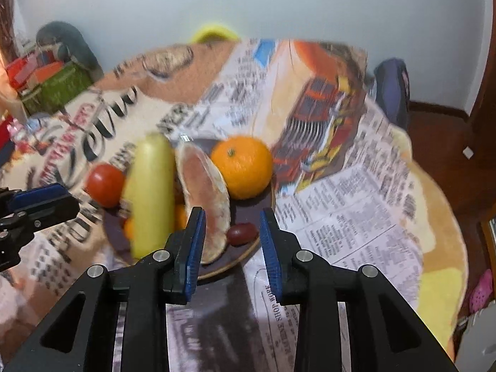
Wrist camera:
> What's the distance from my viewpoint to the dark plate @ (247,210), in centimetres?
22.2 centimetres
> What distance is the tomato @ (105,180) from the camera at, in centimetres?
19.9 centimetres
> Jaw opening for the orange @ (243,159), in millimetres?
52 millimetres
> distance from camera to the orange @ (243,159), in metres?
0.208 metres
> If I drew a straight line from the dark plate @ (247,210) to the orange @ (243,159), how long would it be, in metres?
0.055 metres
